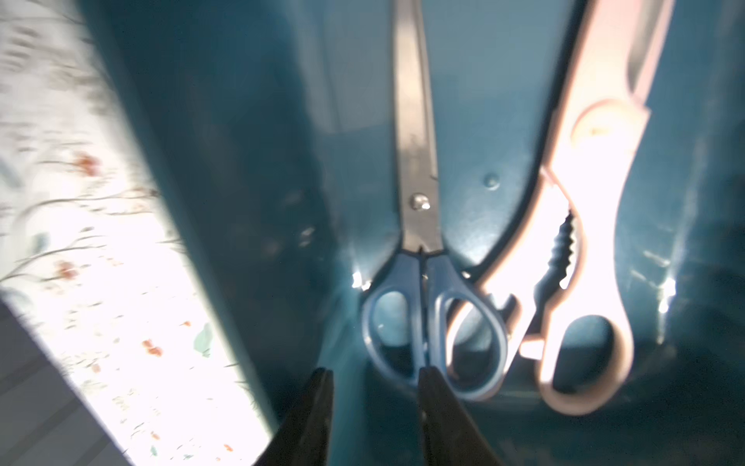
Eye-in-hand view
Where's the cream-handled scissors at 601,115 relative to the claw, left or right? right
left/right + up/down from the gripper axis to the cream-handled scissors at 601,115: right by 74 mm / up by 81 mm
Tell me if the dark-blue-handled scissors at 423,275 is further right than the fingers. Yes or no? yes
